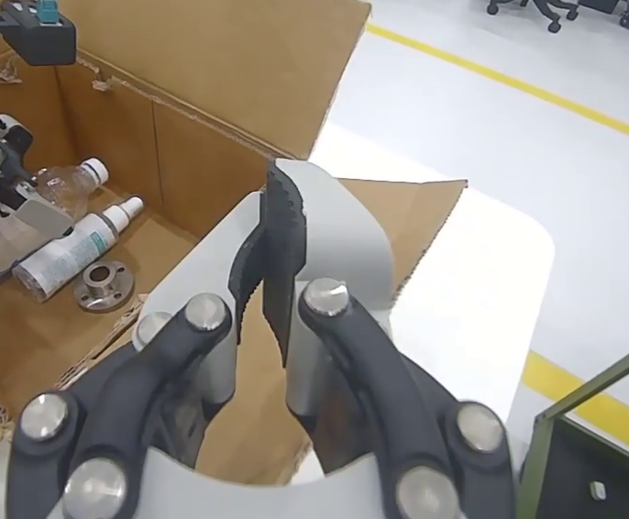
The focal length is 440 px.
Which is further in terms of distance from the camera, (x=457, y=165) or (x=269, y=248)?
(x=457, y=165)

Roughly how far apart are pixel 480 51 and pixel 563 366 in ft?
5.580

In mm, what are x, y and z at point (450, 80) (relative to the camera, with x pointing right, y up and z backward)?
(626, 823, -2007)

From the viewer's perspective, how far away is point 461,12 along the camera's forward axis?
8.252 ft

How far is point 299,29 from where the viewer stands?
310 millimetres

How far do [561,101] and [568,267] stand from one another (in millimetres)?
1047

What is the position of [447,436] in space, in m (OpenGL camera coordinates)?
(0.020, -0.028, -0.075)

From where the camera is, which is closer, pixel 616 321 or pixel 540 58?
pixel 616 321

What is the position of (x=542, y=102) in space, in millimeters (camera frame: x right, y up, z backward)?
(1044, 715, -2016)

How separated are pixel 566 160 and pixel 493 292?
1.577 m

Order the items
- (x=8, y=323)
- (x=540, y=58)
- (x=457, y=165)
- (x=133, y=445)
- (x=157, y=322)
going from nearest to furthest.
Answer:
(x=133, y=445) → (x=157, y=322) → (x=8, y=323) → (x=457, y=165) → (x=540, y=58)

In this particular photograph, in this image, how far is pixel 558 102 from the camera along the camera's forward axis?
2037mm

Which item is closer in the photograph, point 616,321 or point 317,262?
point 317,262

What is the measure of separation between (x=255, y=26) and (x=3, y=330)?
33.9 centimetres

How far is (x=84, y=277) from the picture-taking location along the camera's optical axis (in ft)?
1.290

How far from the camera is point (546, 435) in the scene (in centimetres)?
93.8

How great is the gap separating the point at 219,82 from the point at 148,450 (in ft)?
1.109

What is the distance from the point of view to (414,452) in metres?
0.068

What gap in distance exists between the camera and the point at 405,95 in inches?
73.52

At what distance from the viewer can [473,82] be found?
6.652ft

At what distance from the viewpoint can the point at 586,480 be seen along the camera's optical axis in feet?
2.935

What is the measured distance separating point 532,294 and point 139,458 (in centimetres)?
50.5

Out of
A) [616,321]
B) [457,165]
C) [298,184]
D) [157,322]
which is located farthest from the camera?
[457,165]
